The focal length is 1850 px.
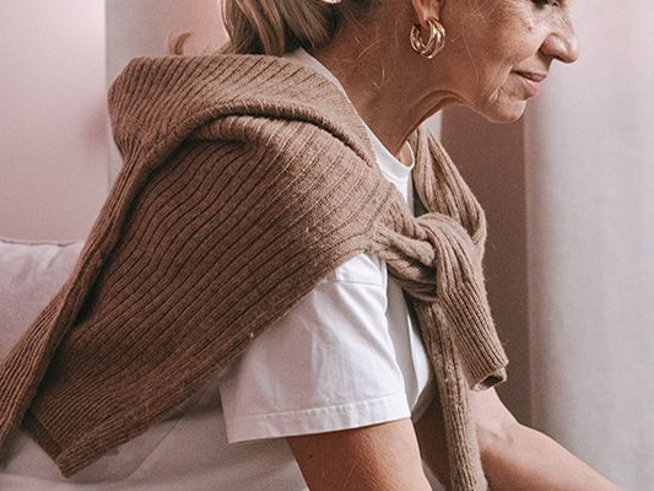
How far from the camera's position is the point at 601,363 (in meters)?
2.38

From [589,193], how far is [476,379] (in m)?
0.90

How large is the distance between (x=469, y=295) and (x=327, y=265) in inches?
7.7

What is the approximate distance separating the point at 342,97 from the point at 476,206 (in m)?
0.36

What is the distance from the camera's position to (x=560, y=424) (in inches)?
93.7

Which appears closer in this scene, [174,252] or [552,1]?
[174,252]

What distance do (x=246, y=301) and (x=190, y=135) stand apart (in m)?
0.14

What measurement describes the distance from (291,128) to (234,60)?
4.5 inches

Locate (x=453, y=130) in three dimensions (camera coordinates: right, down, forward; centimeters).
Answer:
(17, -16, 253)

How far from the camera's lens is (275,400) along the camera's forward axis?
4.45 feet

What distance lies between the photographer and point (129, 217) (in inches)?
57.0

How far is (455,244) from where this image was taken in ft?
4.97

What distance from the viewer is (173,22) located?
2.49 m

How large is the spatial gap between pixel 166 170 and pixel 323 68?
0.76 feet

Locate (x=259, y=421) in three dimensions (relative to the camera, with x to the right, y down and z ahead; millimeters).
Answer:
(-50, 129, 1360)

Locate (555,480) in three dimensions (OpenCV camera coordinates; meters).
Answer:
(0.22, 0.22, 1.78)

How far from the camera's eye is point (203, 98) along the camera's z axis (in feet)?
4.63

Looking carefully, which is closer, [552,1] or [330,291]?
[330,291]

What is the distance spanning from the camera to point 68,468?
1.45 meters

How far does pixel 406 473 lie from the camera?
53.7 inches
